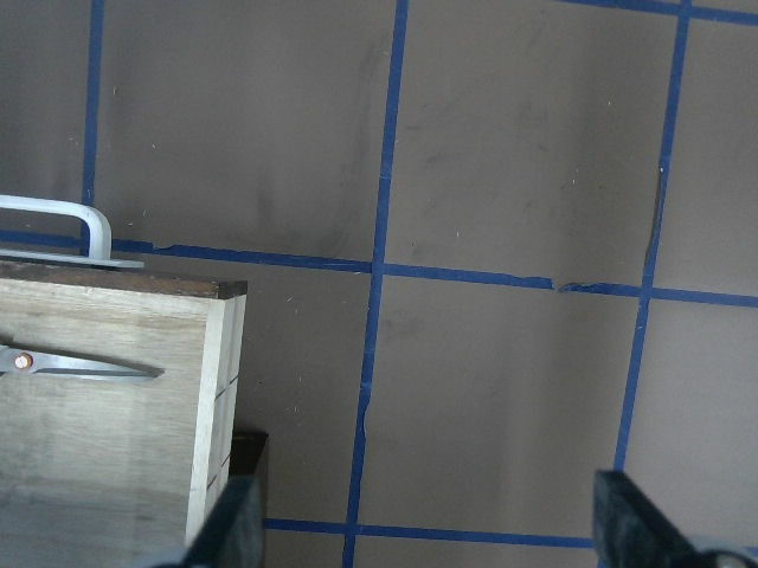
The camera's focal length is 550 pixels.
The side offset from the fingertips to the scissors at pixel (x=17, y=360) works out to 24.0 centimetres left.
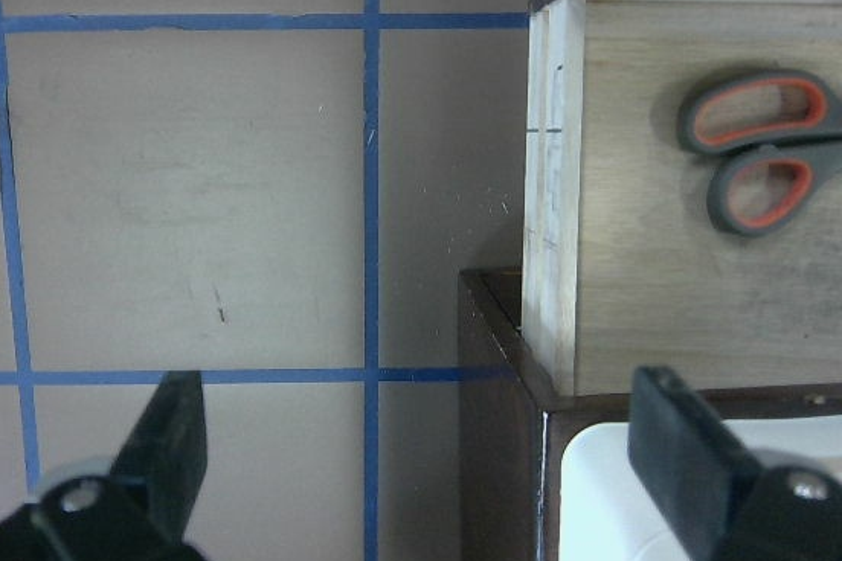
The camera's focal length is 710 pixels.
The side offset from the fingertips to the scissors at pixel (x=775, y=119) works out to 17.8 centimetres right.
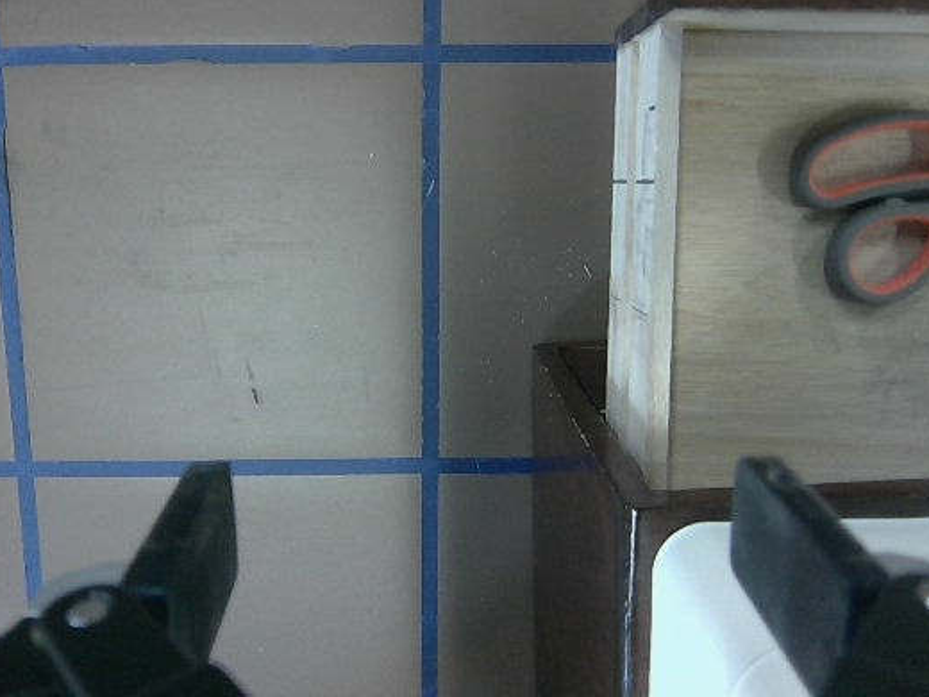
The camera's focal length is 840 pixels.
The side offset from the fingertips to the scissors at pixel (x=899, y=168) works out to 17.7 centimetres right.
